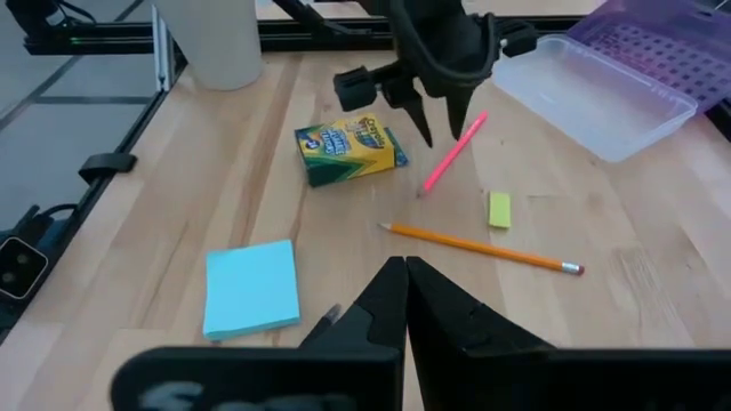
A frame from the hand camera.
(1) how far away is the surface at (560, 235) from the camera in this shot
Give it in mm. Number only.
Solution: 354
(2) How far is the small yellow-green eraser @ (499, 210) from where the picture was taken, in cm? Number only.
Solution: 37.0
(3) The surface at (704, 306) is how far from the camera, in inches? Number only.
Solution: 12.0
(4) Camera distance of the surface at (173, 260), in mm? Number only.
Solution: 352
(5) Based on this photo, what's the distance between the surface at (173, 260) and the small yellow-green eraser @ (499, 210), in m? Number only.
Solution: 0.322
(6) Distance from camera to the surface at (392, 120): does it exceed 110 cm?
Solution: No.
